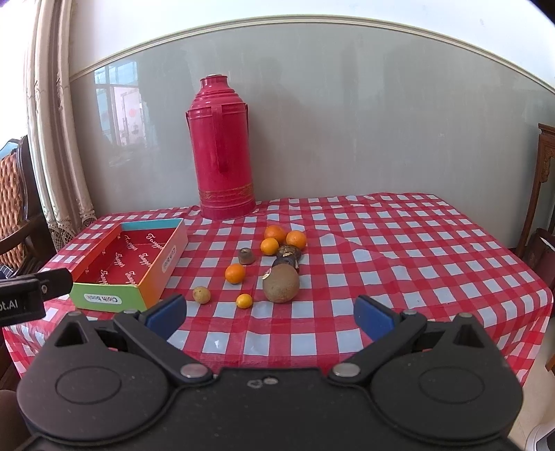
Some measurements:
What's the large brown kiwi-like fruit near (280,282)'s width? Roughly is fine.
Roughly 53 millimeters.
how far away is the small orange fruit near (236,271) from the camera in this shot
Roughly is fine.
Roughly 397 millimeters.
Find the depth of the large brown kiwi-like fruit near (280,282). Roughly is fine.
Roughly 346 millimeters.
